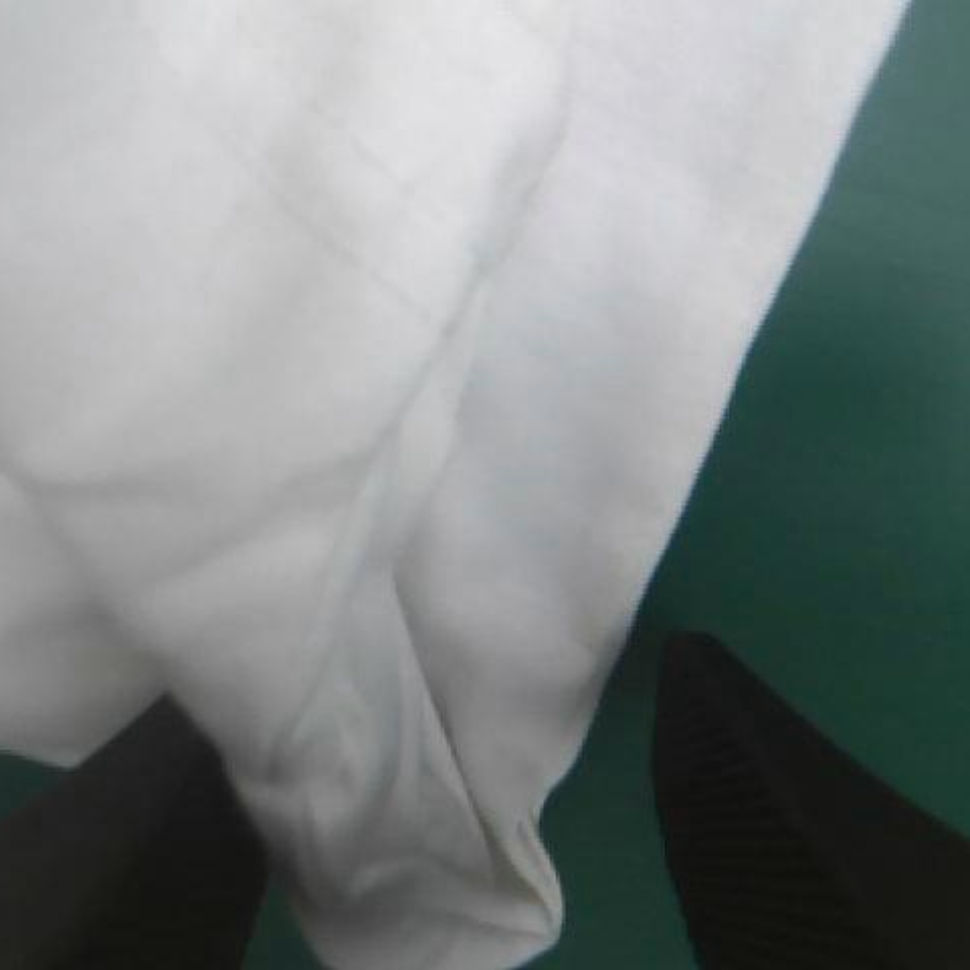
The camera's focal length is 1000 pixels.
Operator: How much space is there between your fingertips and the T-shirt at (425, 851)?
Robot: 2.1 centimeters in a straight line.
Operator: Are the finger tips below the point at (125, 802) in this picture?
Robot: No.
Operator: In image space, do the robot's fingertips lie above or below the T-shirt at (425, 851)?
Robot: The robot's fingertips appear above the T-shirt at (425, 851) in the image.
